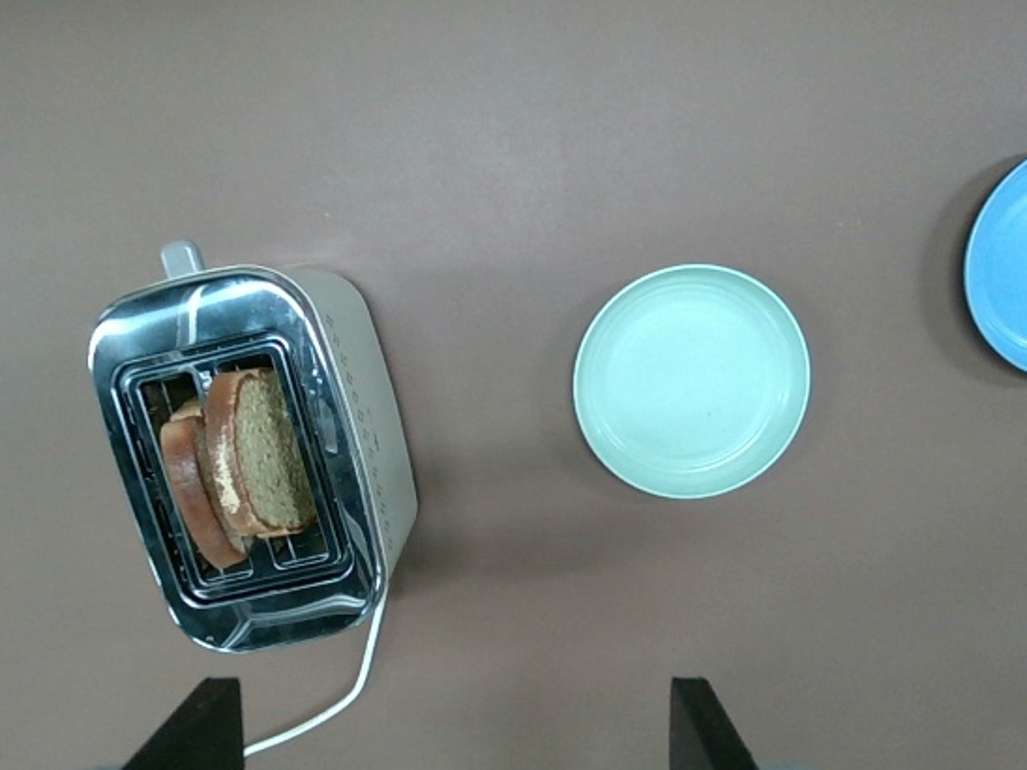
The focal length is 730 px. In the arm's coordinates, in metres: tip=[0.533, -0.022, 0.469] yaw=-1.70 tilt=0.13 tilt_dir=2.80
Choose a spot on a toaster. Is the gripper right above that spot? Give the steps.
Toaster: pixel (300, 323)
Going straight down, the gripper lands at: (507, 370)
Gap right in the picture ≈ -0.122 m
Gap up in the picture ≈ 0.059 m
Picture right, in the arm's axes = (cos(yaw), sin(yaw)) = (cos(-1.70), sin(-1.70)) = (-0.129, -0.992)
Picture up, in the arm's axes = (-sin(yaw), cos(yaw)) = (0.992, -0.129)
Move = gap right * picture right + gap up * picture up = -0.122 * (-0.129, -0.992) + 0.059 * (0.992, -0.129) = (0.074, 0.113) m
Target = tip + move = (0.533, -0.022) + (0.074, 0.113) = (0.607, 0.091) m
Distance to move = sqrt(0.074^2 + 0.113^2) = 0.135 m
Lined up (within 0.02 m)? 0.135 >= 0.02, so no
